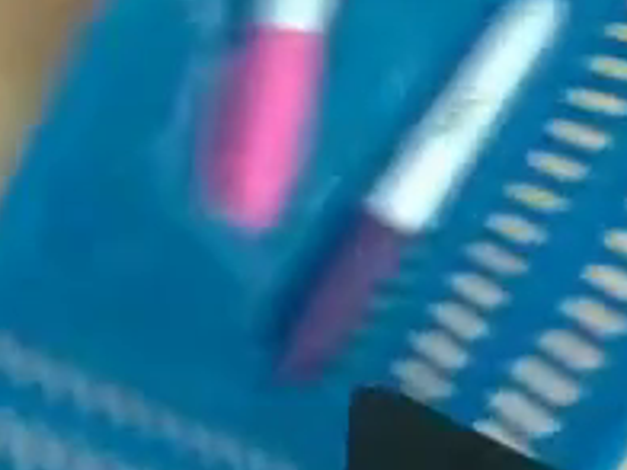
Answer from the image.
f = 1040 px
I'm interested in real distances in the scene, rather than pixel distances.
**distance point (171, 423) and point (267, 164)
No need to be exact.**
They're about 5 centimeters apart.

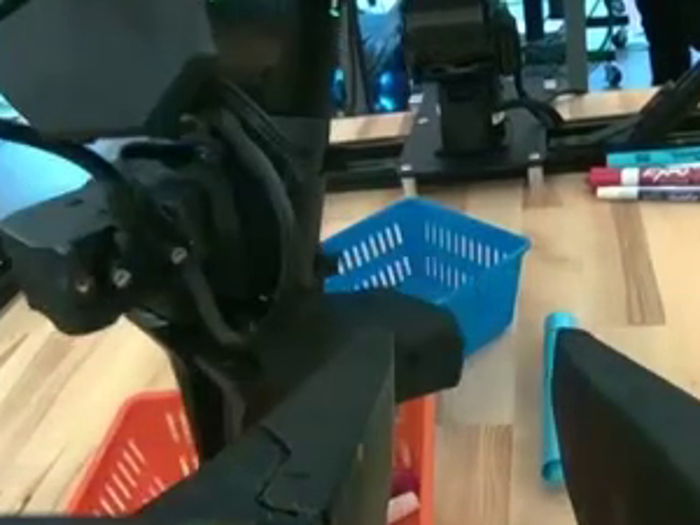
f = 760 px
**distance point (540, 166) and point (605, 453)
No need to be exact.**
They're about 55 centimeters apart.

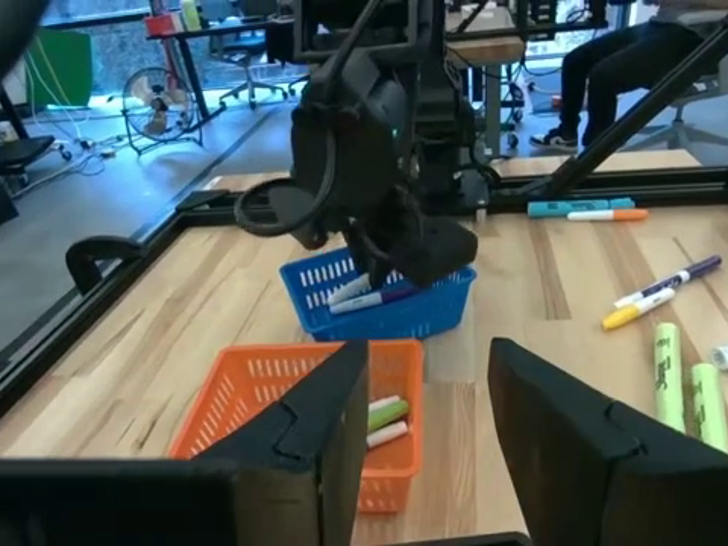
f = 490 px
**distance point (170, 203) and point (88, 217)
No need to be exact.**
They're about 51 centimeters apart.

